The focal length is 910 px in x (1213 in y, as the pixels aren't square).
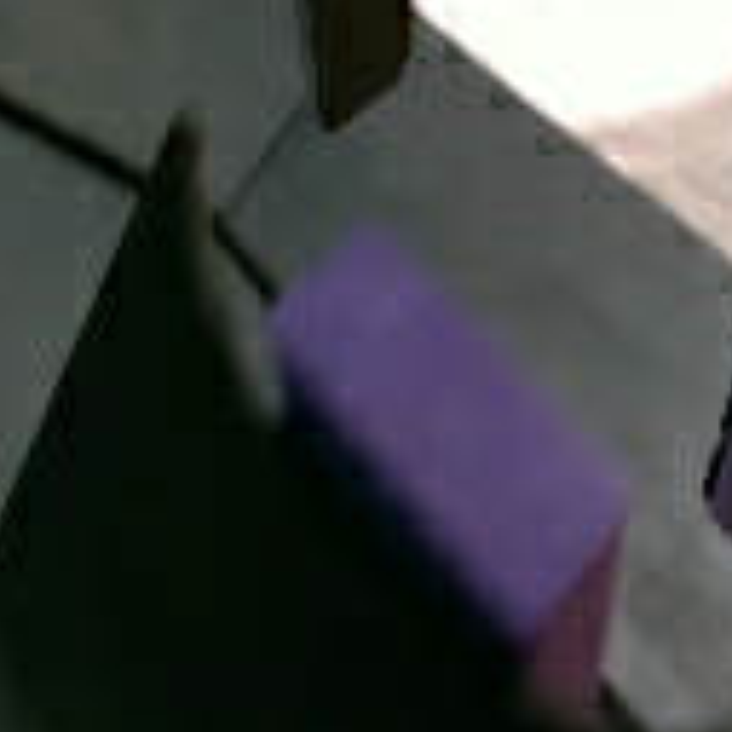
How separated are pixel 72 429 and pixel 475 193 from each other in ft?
1.188

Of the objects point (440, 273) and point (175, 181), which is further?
point (440, 273)

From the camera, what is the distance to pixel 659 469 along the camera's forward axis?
1.254 feet

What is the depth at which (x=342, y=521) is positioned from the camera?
12.7cm

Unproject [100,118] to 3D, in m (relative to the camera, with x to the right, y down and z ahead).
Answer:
(-0.123, -0.087, 0.446)

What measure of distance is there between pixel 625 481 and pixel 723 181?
241 mm

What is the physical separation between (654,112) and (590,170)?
106mm

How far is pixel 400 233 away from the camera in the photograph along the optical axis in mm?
485

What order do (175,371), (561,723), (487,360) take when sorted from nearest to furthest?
(561,723) < (487,360) < (175,371)

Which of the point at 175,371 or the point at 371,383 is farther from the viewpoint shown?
the point at 175,371

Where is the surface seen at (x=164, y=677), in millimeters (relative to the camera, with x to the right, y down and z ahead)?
(-31, 37, 143)

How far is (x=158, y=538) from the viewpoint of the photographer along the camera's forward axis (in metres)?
0.149

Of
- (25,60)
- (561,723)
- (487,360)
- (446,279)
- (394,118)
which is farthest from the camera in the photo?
(394,118)

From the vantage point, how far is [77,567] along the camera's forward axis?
160 millimetres

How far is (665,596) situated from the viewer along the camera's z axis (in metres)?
0.346

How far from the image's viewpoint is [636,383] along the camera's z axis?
1.354 feet

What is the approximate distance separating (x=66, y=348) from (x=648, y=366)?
263 millimetres

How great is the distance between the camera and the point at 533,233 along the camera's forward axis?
479 millimetres

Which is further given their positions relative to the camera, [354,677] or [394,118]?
[394,118]

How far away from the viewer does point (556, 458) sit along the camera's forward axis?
11.4 centimetres

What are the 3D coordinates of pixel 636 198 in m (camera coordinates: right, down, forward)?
(0.151, -0.070, 0.494)

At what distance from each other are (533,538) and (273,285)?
0.371 m

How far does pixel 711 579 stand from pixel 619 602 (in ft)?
0.132
